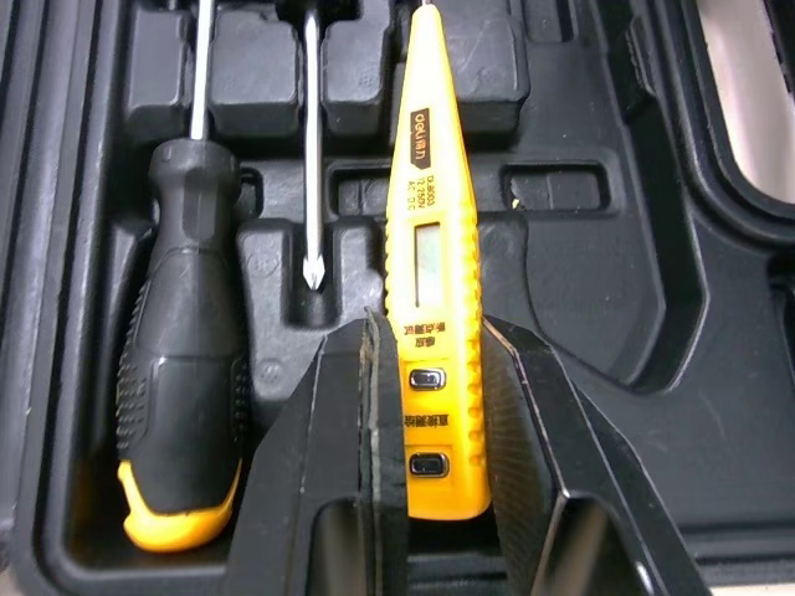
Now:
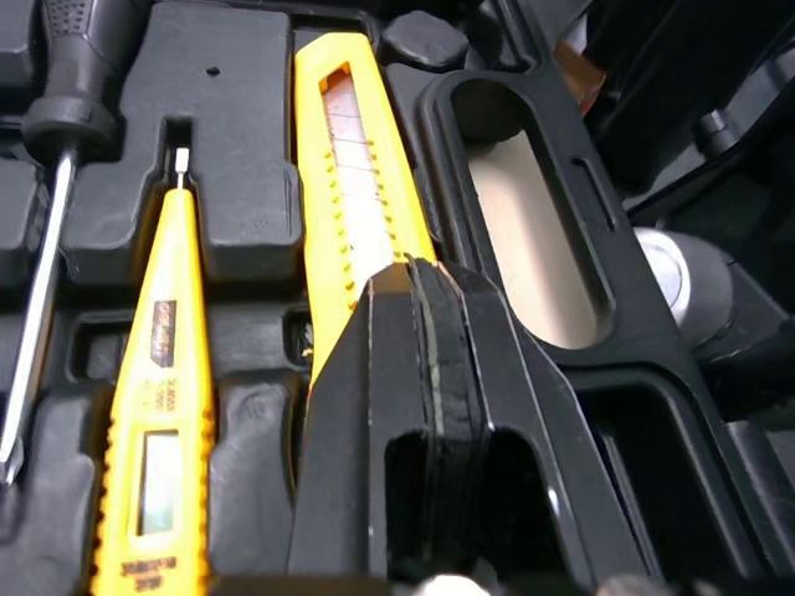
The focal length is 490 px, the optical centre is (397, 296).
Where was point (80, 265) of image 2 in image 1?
[339, 116]
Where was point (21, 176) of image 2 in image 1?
[283, 37]
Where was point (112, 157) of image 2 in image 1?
[352, 15]
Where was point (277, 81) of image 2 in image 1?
out of view
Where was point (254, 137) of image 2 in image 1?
out of view
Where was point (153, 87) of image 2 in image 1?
out of view
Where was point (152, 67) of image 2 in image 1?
out of view
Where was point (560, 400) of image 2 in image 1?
on the gripper
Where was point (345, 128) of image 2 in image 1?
out of view
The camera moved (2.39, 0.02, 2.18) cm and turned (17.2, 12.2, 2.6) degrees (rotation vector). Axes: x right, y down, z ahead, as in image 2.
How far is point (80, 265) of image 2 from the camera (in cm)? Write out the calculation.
Same point in image 1: (339, 116)
Lens distortion: small
With the camera's turn undone = (339, 116) rotated by (-17.2, -12.2, -2.6) degrees = (230, 271)
Shift in x = 230 - 80 = 150 px
Pixels from centre = 230 - 397 = -167 px
Depth = (focal length × move right - pixels from centre × move ahead) / shift = (490 × 2.39 - (-167) × 2.18) / 150 = (1171.1 - (-364.06)) / 150 = 1535.16 / 150 = 10.2 cm
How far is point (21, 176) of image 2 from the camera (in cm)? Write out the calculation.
Same point in image 1: (283, 37)
Lens distortion: small
With the camera's turn undone = (283, 37) rotated by (-17.2, -12.2, -2.6) degrees = (175, 200)
Shift in x = 175 - 21 = 154 px
Pixels from centre = 175 - 397 = -222 px
Depth = (focal length × move right - pixels from centre × move ahead) / shift = (490 × 2.39 - (-222) × 2.18) / 154 = (1171.1 - (-483.96)) / 154 = 1655.06 / 154 = 10.7 cm
